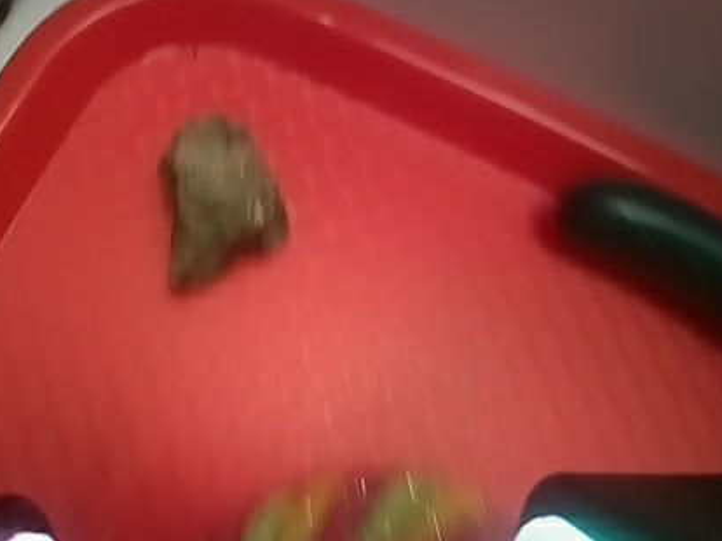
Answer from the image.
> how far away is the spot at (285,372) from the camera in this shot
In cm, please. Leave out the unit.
14.4
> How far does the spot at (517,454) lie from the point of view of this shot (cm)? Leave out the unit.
14.9
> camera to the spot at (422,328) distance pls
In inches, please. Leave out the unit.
6.1
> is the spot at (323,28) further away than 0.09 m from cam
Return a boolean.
True
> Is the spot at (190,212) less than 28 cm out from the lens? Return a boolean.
True
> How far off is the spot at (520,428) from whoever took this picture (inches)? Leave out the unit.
6.0
